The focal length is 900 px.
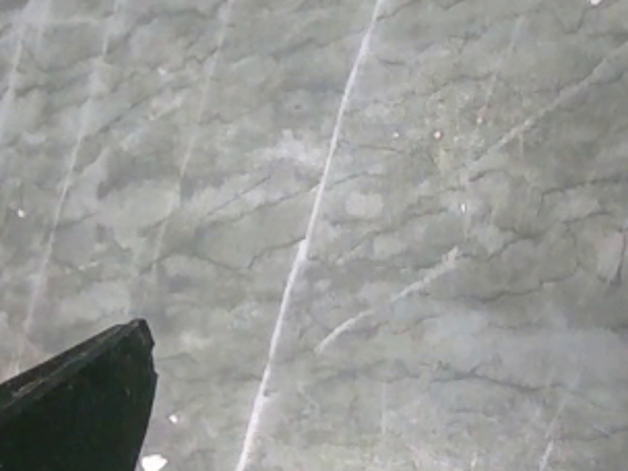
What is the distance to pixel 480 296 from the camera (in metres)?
0.21

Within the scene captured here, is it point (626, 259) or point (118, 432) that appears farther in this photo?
point (626, 259)

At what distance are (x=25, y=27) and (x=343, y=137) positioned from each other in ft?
0.34

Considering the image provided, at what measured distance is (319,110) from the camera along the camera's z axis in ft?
0.74

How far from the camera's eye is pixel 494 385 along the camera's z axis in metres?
0.21

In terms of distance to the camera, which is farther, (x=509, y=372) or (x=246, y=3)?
(x=246, y=3)

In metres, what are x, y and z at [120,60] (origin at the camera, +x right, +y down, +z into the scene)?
(-0.052, -0.048, 0.253)

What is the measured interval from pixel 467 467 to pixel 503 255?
2.10 inches

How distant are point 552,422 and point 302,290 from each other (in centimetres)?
7.1

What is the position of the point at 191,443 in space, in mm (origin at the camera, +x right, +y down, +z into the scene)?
(-33, 57, 253)

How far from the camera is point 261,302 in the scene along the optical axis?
0.784 ft

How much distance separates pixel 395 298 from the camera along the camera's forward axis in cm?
22.1

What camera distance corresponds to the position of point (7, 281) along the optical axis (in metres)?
0.28

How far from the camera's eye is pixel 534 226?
0.20 metres

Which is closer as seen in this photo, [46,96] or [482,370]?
[482,370]

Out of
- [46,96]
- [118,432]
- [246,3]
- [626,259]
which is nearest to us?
[118,432]

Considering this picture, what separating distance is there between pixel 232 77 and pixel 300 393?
84 mm

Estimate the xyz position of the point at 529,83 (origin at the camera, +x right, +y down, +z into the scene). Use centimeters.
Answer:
(5.0, -3.5, 20.1)

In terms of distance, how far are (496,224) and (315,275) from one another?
0.164 ft

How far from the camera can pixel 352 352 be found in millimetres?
228

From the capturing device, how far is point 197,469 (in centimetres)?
25.3

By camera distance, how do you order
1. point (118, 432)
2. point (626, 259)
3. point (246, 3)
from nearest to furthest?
point (118, 432) → point (626, 259) → point (246, 3)

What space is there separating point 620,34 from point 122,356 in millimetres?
126
